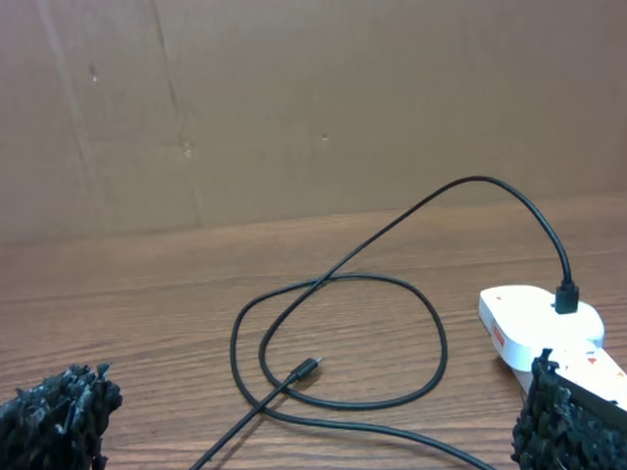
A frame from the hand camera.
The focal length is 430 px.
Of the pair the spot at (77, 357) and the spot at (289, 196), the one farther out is the spot at (289, 196).
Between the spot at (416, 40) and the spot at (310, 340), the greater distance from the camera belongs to the spot at (416, 40).
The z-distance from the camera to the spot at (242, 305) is 18 in.
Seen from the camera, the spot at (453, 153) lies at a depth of 24 in.
